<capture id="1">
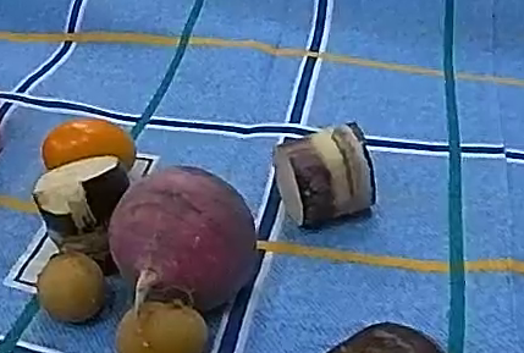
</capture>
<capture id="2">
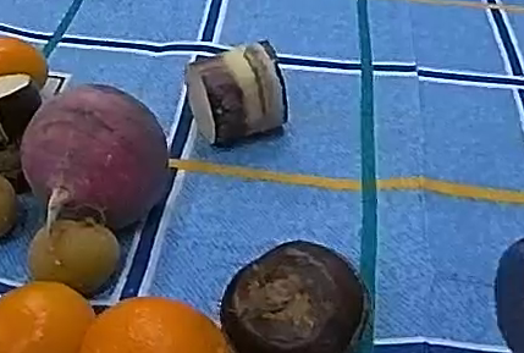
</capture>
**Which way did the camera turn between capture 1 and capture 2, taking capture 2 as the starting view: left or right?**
Left

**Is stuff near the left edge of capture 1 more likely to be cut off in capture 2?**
Yes

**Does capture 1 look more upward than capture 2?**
Yes

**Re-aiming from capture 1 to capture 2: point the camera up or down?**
Down

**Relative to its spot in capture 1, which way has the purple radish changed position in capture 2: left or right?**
Left

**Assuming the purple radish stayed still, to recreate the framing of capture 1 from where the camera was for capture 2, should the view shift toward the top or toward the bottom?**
Toward the top

